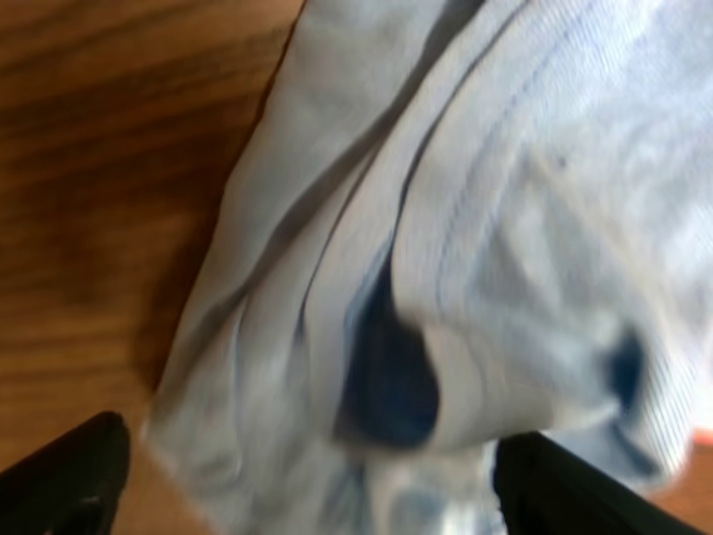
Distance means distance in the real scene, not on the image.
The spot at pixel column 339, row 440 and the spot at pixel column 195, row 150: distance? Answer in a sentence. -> The Euclidean distance from the spot at pixel column 339, row 440 to the spot at pixel column 195, row 150 measures 8.1 cm.
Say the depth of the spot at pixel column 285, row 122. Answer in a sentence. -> The camera sees the spot at pixel column 285, row 122 at a depth of 10.4 cm.
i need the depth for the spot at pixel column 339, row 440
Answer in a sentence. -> The distance between the lens and the spot at pixel column 339, row 440 is 12.7 cm.
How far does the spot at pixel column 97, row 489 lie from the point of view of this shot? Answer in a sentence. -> The estimated depth of the spot at pixel column 97, row 489 from the camera is 7.9 cm.
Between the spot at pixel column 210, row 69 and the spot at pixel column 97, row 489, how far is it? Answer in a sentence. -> The vector from the spot at pixel column 97, row 489 to the spot at pixel column 210, row 69 has a length of 8.3 cm.
